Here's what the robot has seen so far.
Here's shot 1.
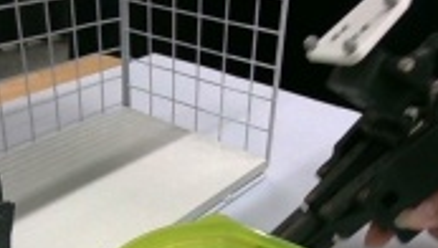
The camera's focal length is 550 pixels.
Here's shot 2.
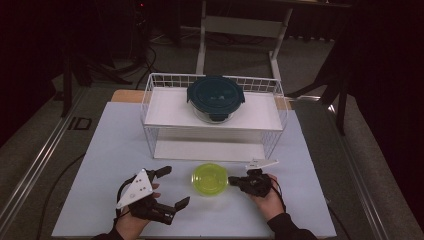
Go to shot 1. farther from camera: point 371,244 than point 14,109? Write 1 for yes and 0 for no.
0

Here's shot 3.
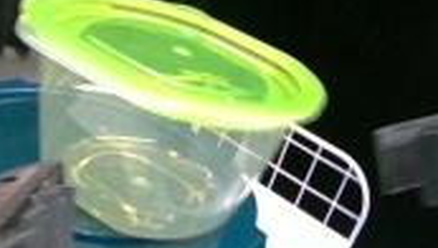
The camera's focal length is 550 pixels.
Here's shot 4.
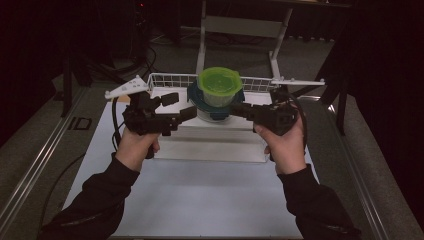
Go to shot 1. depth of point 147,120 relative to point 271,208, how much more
9.0 cm

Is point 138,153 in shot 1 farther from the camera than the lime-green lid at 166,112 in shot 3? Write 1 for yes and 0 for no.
1

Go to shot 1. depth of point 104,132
46.1 cm

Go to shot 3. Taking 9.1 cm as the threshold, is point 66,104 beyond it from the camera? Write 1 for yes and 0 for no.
1

